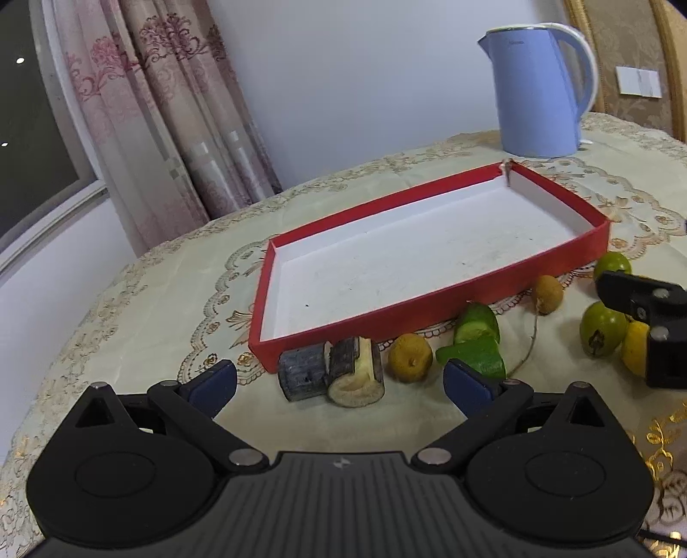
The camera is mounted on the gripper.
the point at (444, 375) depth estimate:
5.1 inches
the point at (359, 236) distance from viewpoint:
14.7 inches
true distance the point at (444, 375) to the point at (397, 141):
47.6 inches
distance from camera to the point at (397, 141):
45.8 inches
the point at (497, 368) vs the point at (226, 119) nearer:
the point at (497, 368)
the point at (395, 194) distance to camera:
14.4 inches
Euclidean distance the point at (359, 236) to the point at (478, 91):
40.6 inches
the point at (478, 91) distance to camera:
38.3 inches
